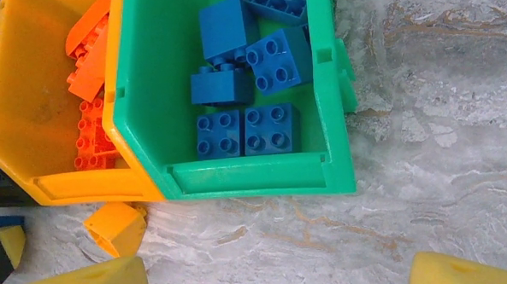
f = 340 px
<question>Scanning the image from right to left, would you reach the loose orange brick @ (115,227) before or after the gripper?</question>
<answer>After</answer>
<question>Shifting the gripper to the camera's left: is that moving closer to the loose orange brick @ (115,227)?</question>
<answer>Yes</answer>
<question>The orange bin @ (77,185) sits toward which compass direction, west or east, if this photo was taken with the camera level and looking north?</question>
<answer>West</answer>
